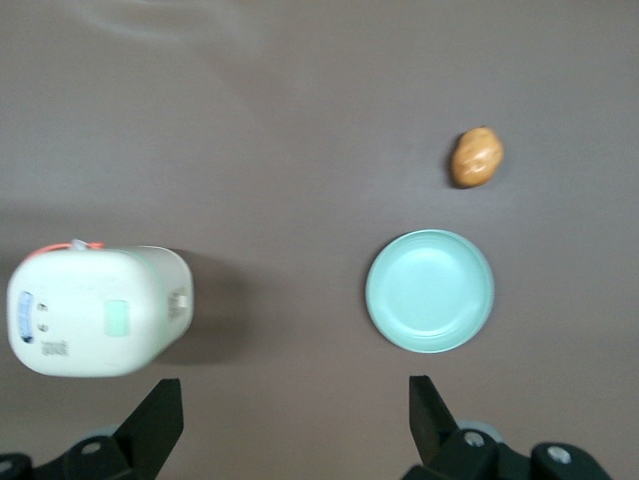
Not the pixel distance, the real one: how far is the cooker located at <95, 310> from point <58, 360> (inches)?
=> 3 in
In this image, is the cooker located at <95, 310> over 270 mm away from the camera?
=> yes
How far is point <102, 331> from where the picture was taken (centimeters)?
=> 47 cm
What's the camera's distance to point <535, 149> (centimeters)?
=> 62 cm
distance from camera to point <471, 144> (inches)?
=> 23 in
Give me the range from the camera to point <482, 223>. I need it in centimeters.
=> 63 cm
